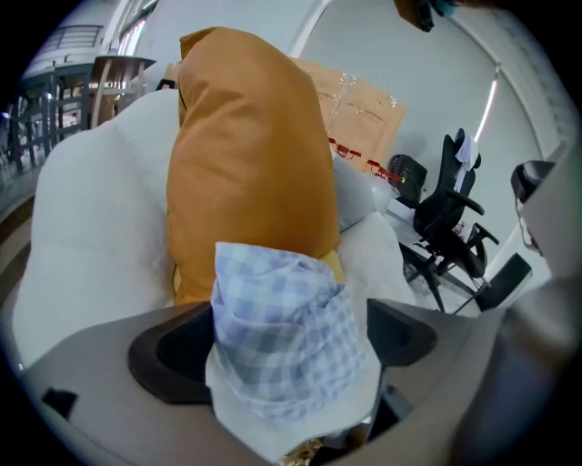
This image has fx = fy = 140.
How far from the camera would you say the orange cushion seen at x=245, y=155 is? 0.131 metres
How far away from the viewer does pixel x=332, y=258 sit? 0.358 metres
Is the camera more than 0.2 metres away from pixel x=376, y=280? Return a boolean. True
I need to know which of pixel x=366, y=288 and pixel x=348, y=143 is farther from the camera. Pixel x=348, y=143
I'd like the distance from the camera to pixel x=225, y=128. 0.119 metres
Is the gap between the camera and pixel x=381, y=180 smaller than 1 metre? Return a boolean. True
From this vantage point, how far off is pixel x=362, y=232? 0.410 metres
